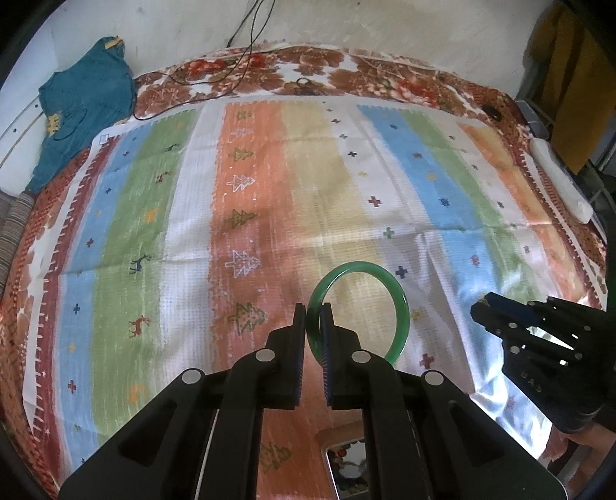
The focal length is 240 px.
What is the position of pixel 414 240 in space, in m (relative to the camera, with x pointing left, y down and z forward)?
(-0.140, -0.019, 0.304)

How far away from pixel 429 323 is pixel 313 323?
0.655ft

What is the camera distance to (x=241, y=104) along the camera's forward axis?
0.448 meters

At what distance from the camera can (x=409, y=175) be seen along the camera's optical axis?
37.5 cm

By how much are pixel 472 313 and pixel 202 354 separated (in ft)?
0.846

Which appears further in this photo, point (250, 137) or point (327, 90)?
point (327, 90)

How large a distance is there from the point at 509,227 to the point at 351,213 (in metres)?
0.346

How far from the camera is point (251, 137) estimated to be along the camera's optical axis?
38.5cm

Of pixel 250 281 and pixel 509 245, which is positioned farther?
pixel 509 245

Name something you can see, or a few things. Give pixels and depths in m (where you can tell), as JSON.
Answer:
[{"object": "striped patterned cloth", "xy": [270, 192], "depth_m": 0.325}, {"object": "teal garment", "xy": [85, 104]}, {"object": "green bangle", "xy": [400, 308]}, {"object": "mirror", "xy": [346, 462]}]

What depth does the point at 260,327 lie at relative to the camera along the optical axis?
0.776ft

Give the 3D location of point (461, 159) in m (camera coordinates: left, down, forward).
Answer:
(-0.349, -0.221, 0.443)

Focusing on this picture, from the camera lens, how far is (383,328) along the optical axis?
0.811 feet

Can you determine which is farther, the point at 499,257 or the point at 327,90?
the point at 327,90

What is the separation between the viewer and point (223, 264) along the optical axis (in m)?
0.267

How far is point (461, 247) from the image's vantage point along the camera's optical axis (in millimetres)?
309

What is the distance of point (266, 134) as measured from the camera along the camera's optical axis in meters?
0.394

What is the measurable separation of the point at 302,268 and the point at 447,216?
0.252 meters
